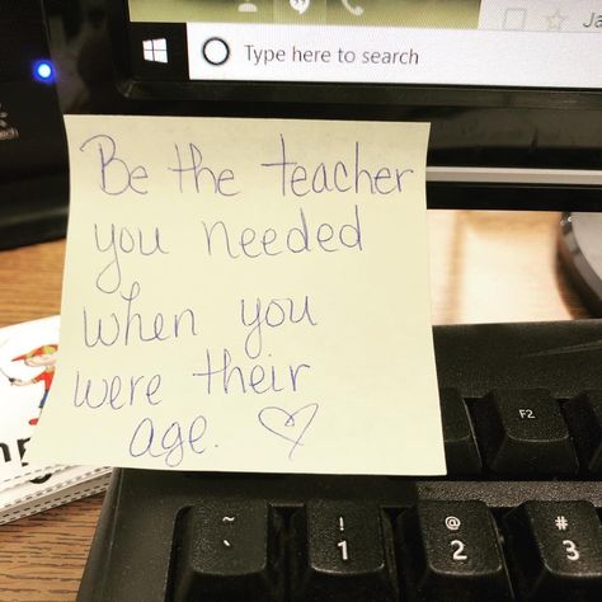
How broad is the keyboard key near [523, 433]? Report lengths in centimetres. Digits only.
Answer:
1.8
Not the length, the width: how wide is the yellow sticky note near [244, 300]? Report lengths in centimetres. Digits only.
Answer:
7.1
